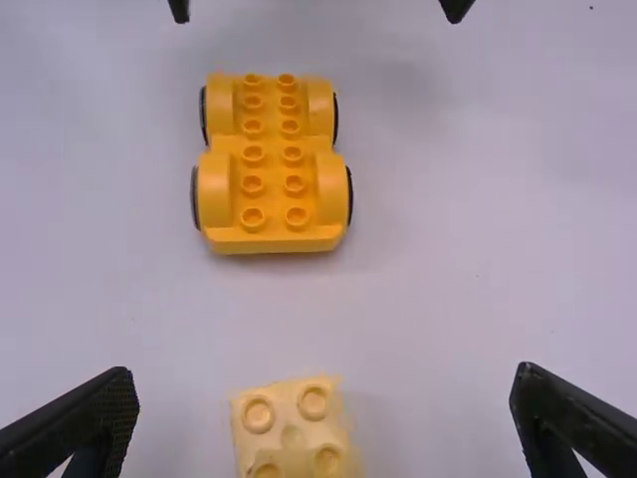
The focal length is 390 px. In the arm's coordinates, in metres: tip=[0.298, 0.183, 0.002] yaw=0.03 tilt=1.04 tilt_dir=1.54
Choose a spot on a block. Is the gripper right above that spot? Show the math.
Block: pixel (295, 429)
Going straight down, the gripper lands at: (314, 405)
Error right in the image: about -0.006 m
Error up in the image: about -0.007 m
Image right, in the arm's axes = (cos(yaw), sin(yaw)) = (cos(0.03), sin(0.03)) = (1.000, 0.030)
Image up, in the arm's axes = (-sin(yaw), cos(yaw)) = (-0.030, 1.000)
Move = error right * image right + error up * image up = -0.006 * (1.000, 0.030) + (-0.007) * (-0.030, 1.000) = (-0.006, -0.007) m
Target = tip + move = (0.298, 0.183) + (-0.006, -0.007) = (0.292, 0.176) m
Length of the move = sqrt((-0.006)^2 + (-0.007)^2) = 0.009 m
Lined up (within 0.02 m)? 0.009 < 0.02, so yes
